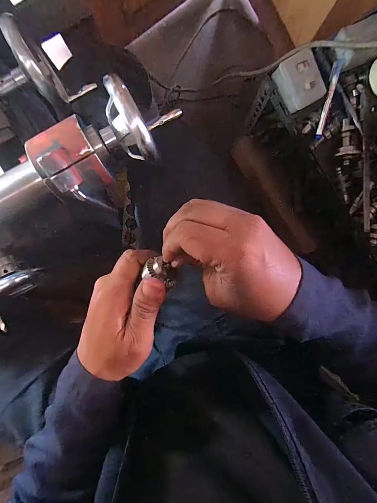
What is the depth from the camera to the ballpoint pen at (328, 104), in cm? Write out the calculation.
Edge pixels: (339, 59), (316, 140)
Real span across the line of sight ≈ 16.0 cm
Span in the image = sqrt((339 - 316)^2 + (140 - 59)^2) = 84 px
Focal length ≈ 260 px
Depth = focal length * real span / span in the image = 260 * 16.0 / 84 = 49.5 cm
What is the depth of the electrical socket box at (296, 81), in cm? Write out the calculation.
Edge pixels: (290, 57), (312, 104)
Real span across the line of sight ≈ 9.7 cm
Span in the image = sqrt((312 - 290)^2 + (104 - 57)^2) = 52 px
Depth = focal length * real span / span in the image = 260 * 9.7 / 52 = 48.5 cm
